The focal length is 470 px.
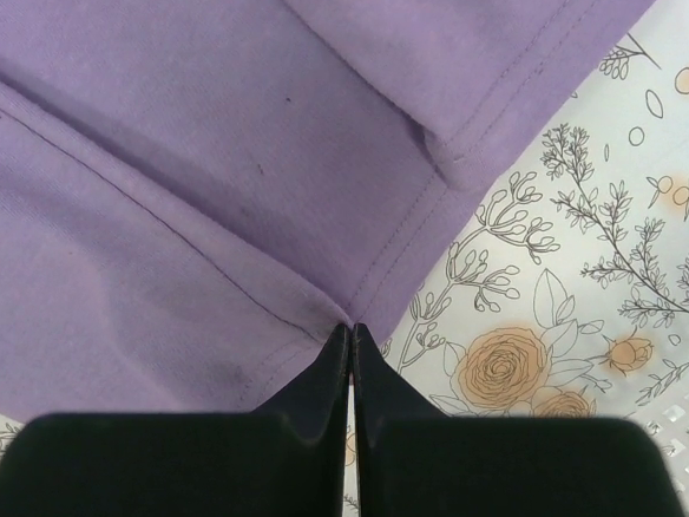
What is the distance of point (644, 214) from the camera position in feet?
0.553

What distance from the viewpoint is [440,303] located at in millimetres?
172

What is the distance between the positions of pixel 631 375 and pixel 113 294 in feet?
0.677

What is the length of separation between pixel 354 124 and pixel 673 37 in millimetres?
107

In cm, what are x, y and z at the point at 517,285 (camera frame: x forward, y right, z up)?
(17.3, 6.5, -1.0)

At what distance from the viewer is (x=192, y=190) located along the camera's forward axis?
0.147 m

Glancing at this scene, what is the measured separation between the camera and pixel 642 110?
6.12 inches

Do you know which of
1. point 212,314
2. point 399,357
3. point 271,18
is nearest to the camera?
point 271,18

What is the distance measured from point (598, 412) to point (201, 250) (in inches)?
7.07

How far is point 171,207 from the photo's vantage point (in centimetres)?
14.4

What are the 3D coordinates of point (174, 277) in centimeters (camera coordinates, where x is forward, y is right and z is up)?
(15.0, -5.5, -0.6)

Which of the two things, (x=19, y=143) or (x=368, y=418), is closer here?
(x=368, y=418)

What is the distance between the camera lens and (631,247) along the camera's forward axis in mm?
172

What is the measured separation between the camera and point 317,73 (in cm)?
14.1

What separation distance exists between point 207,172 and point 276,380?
0.076 metres

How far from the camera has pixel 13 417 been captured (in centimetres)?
16.1

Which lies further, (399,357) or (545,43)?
(399,357)

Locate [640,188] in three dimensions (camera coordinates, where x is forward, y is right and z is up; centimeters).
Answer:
(16.5, 10.7, 2.5)

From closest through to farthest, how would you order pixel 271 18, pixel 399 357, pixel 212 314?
pixel 271 18, pixel 212 314, pixel 399 357

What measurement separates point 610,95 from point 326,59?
3.74 inches

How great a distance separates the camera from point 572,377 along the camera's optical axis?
190mm

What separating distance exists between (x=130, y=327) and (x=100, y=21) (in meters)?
0.092

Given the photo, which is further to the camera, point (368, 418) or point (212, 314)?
point (212, 314)
